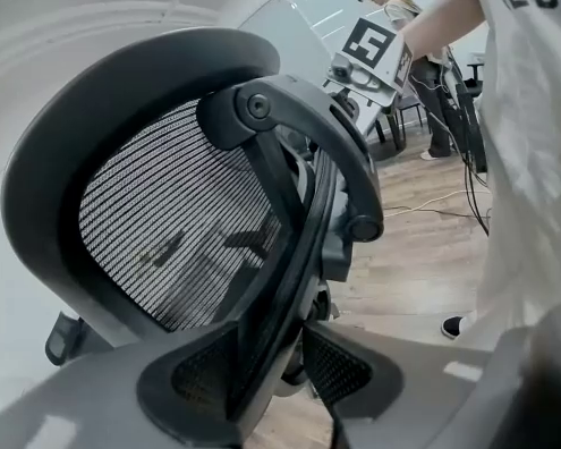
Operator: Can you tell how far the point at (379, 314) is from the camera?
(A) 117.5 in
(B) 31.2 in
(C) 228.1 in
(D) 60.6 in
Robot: B
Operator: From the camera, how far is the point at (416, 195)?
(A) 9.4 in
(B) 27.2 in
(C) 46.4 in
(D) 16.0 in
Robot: C
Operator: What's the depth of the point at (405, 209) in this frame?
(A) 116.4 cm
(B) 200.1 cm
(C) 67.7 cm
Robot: A
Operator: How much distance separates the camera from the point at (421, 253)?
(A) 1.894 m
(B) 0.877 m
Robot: B
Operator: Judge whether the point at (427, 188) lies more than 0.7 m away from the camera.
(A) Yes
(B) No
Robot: A
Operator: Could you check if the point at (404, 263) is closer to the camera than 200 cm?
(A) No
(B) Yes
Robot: B
